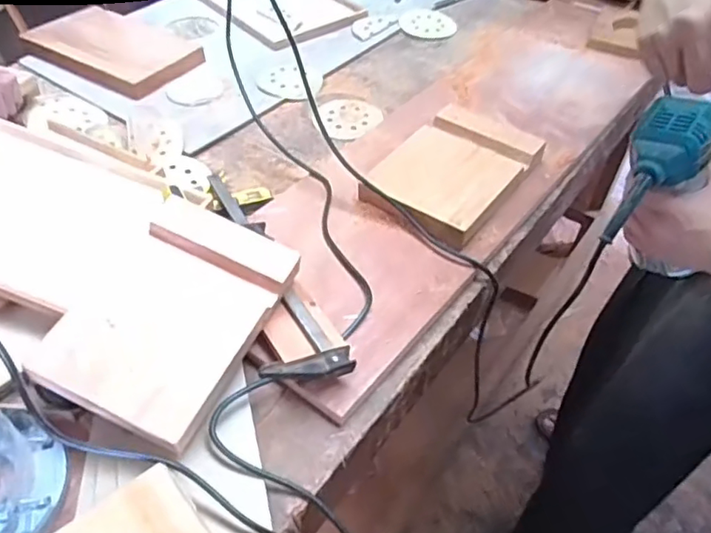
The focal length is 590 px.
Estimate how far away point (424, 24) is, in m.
1.251
